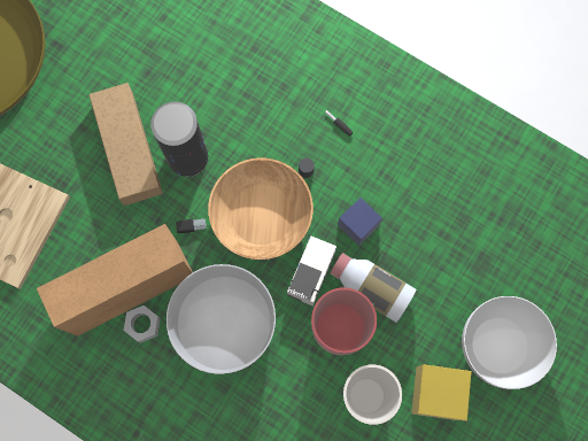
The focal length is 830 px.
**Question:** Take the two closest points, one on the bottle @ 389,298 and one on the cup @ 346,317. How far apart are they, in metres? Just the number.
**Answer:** 0.005

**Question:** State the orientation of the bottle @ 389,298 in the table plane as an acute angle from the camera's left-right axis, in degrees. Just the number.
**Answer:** 32

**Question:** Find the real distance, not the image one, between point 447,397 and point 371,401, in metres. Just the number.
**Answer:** 0.098

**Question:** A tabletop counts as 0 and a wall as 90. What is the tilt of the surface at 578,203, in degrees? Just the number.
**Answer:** 0

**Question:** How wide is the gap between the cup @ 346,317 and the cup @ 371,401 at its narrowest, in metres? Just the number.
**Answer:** 0.018

